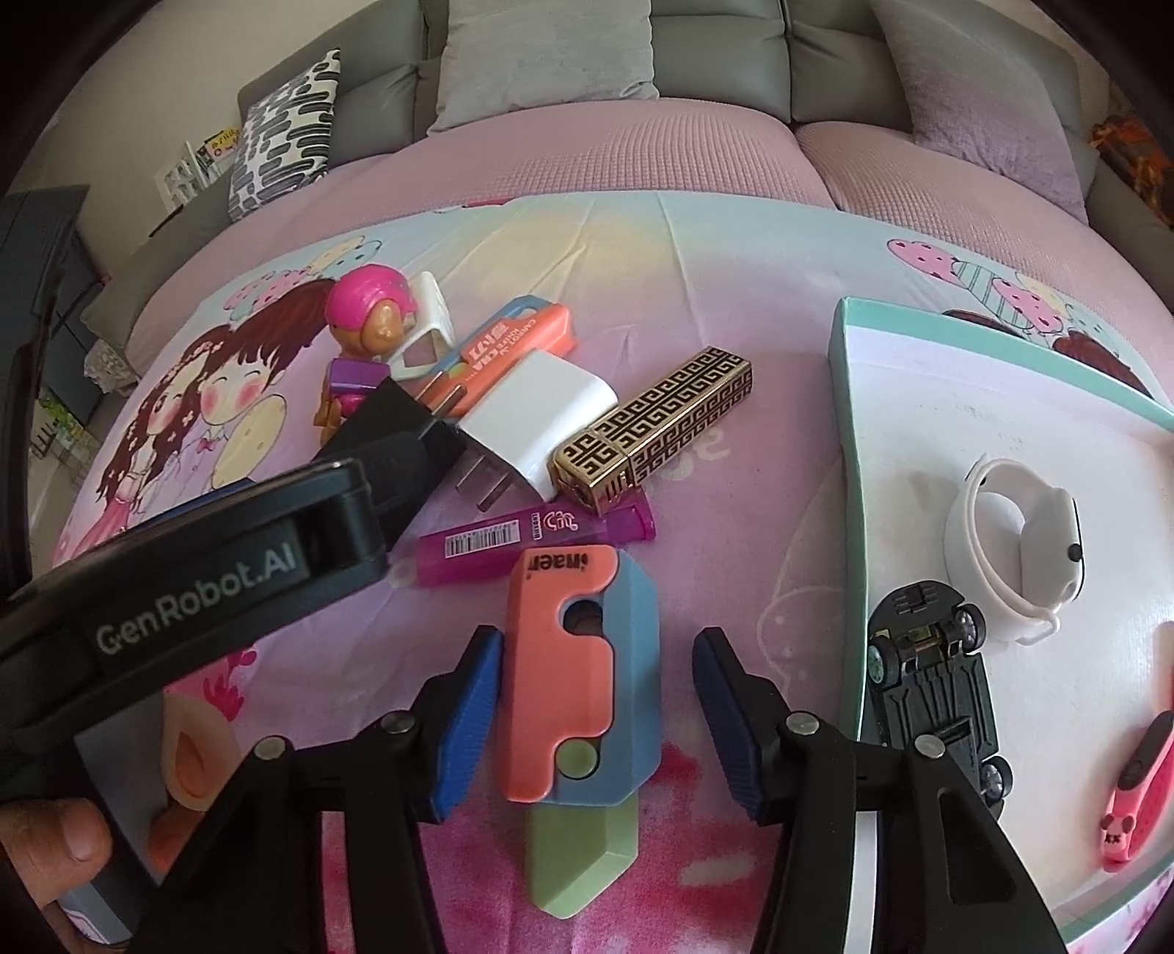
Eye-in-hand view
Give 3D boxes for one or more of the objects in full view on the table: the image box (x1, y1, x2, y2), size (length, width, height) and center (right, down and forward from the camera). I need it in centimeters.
- gold patterned lipstick: [550, 347, 753, 516]; [8.0, 2.2, 2.1]; [2.5, -1.8, 14.7] cm

